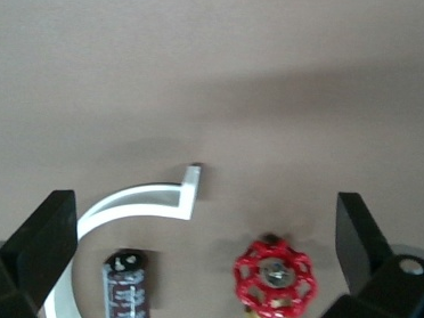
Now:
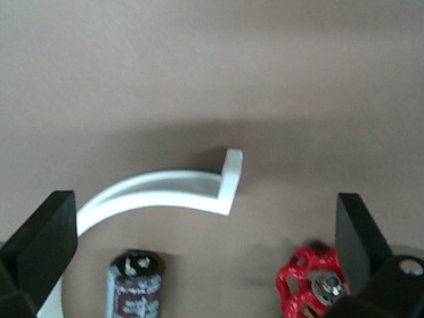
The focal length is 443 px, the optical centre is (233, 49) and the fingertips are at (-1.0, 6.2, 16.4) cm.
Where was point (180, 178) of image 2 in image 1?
[153, 191]
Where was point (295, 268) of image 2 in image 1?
[248, 258]
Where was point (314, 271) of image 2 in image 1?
[263, 260]
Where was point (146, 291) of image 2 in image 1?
[133, 282]
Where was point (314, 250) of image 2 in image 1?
[265, 242]
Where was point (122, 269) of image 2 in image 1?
[113, 266]
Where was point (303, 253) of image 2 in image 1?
[255, 245]
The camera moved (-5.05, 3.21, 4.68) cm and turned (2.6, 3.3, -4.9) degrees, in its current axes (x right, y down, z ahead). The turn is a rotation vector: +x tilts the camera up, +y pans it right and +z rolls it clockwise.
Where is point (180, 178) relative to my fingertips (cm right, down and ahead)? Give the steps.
Same point in image 1: (153, 191)
Lens distortion: small
With the camera's turn undone = (153, 191) rotated by (-2.6, -3.3, 4.9) degrees = (112, 207)
Shift in x = 112 - 180 = -68 px
Pixels from centre = 112 - 233 = -121 px
Depth = (focal length * move right - pixels from centre * move ahead) / shift = (443 * (-5.05) - (-121) * 4.68) / (-68) = (-2237.15 - (-566.28)) / (-68) = -1670.87 / (-68) = 24.6 cm
Right of the camera = (x - centre x) * depth / focal length = (180 - 233) * 24.6 / 443 = -2.9 cm
Down from the camera = (y - centre y) * depth / focal length = (178 - 49) * 24.6 / 443 = 7.2 cm
From the fingertips = (right, down, depth) - fingertips = (-2.9, 7.2, 24.6) - (-1.0, 6.2, 16.4) = (-1.9, 1.0, 8.2) cm
Between the fingers? no
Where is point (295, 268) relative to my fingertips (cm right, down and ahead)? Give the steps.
Same point in image 1: (248, 258)
Lens distortion: small
With the camera's turn undone = (248, 258) rotated by (-2.6, -3.3, 4.9) degrees = (203, 283)
Shift in x = 203 - 295 = -92 px
Pixels from centre = 203 - 233 = -30 px
Depth = (focal length * move right - pixels from centre * move ahead) / shift = (443 * (-5.05) - (-30) * 4.68) / (-92) = (-2237.15 - (-140.4)) / (-92) = -2096.75 / (-92) = 22.8 cm
Right of the camera = (x - centre x) * depth / focal length = (295 - 233) * 22.8 / 443 = 3.2 cm
Down from the camera = (y - centre y) * depth / focal length = (268 - 49) * 22.8 / 443 = 11.3 cm
From the fingertips = (right, down, depth) - fingertips = (3.2, 11.3, 22.8) - (-1.0, 6.2, 16.4) = (4.2, 5.1, 6.4) cm
Between the fingers? no
